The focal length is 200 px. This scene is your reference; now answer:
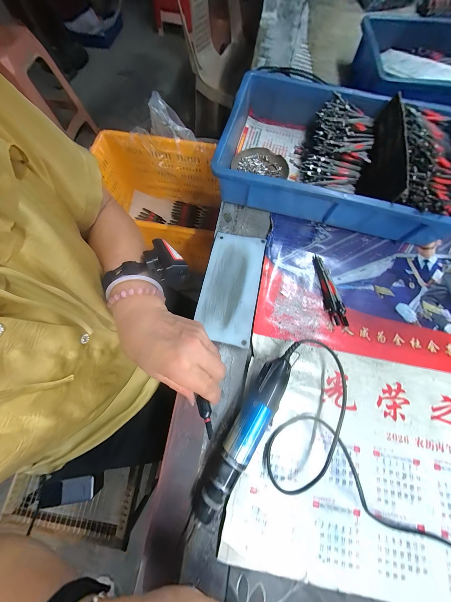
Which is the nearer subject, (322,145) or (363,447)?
(363,447)

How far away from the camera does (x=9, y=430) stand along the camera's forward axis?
16.4 cm

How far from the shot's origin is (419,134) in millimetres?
370

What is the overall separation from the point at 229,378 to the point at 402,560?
0.982 ft

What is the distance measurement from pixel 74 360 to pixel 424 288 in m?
0.553

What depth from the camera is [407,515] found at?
26.0 cm

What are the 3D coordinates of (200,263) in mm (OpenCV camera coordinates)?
(-93, -141, 755)

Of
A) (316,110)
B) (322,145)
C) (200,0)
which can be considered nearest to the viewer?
(322,145)

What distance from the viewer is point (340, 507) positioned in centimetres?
26.1

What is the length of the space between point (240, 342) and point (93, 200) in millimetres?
276

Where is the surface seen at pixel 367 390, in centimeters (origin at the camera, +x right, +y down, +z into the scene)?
(21.6, 13.7, 30.5)

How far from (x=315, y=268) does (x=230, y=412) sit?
0.282 m

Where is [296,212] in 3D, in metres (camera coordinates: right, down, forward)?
(0.134, -0.168, 0.379)

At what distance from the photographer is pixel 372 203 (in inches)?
12.54

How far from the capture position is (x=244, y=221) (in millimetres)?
394

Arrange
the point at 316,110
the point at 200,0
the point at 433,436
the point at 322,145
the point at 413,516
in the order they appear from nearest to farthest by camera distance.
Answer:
1. the point at 413,516
2. the point at 433,436
3. the point at 322,145
4. the point at 316,110
5. the point at 200,0

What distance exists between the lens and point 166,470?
27.0cm

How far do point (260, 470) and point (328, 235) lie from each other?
0.402 meters

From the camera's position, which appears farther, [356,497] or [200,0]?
[200,0]

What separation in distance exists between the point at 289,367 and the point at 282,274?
16.2 centimetres

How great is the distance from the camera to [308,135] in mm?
450

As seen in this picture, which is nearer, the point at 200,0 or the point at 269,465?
the point at 269,465

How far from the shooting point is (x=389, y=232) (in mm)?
368
